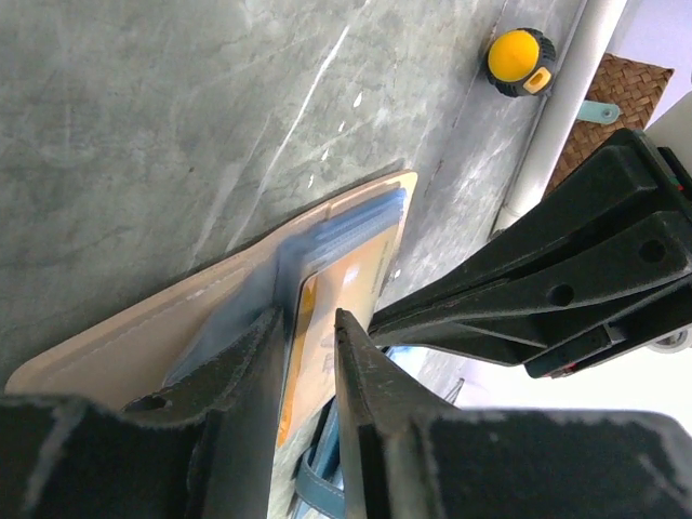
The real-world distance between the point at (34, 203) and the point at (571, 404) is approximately 90cm.
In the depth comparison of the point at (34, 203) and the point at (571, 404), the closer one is the point at (34, 203).
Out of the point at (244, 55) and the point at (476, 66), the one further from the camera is the point at (476, 66).
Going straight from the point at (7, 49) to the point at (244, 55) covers 5cm.
